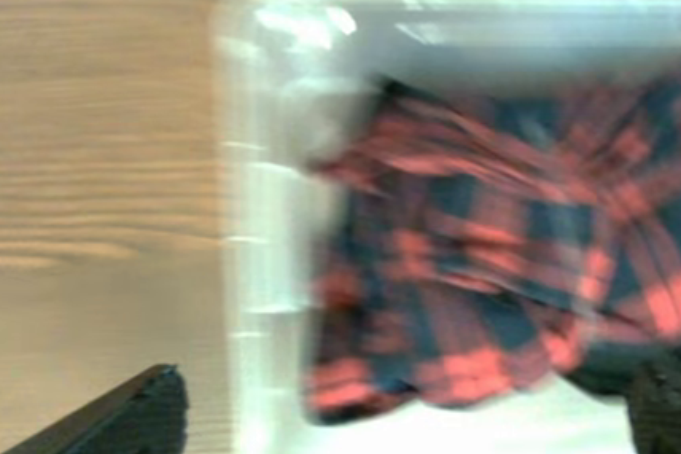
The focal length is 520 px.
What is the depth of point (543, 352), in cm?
29.6
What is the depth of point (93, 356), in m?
0.391
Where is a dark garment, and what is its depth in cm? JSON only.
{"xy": [578, 223], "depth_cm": 30.7}
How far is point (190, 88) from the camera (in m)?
0.410
